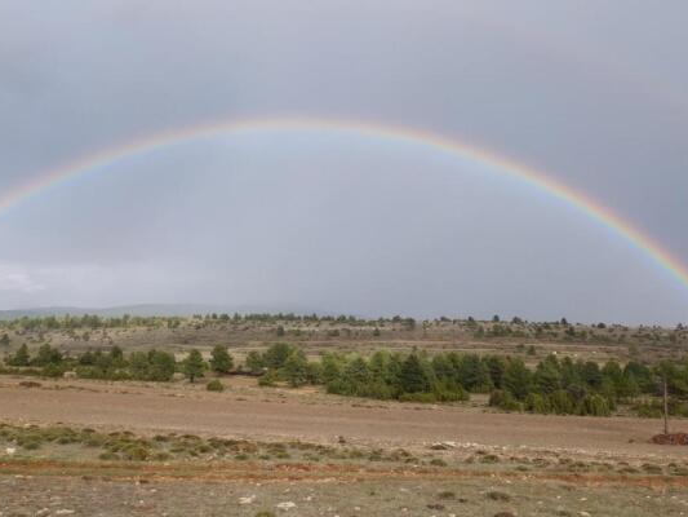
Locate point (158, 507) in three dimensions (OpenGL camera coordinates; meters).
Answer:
(-5.64, -7.55, -18.78)

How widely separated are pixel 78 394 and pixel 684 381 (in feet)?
201

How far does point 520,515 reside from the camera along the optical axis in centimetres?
1974

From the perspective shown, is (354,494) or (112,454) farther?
(112,454)

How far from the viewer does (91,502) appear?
19001 mm

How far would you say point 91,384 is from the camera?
7539cm

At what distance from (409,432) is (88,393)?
35317 mm

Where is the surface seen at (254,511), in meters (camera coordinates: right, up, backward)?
(-2.71, -7.69, -18.85)

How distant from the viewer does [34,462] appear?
26.7 meters

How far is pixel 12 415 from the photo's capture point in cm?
4644

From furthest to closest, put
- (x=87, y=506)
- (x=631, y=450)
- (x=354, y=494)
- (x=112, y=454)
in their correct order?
(x=631, y=450), (x=112, y=454), (x=354, y=494), (x=87, y=506)

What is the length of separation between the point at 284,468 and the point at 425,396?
160 feet

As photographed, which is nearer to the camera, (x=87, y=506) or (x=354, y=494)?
(x=87, y=506)

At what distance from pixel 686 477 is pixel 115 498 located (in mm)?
26767

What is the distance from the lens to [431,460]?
108 ft

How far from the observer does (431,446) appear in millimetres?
39846

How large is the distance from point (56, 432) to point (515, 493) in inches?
1030

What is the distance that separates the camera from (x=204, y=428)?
45.2 m

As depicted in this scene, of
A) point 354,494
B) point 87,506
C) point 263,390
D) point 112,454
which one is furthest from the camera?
point 263,390

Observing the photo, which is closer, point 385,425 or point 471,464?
point 471,464

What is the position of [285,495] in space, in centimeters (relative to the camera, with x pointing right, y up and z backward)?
(-202, -824, -2151)

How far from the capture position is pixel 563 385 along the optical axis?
7775 centimetres

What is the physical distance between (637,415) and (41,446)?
2367 inches
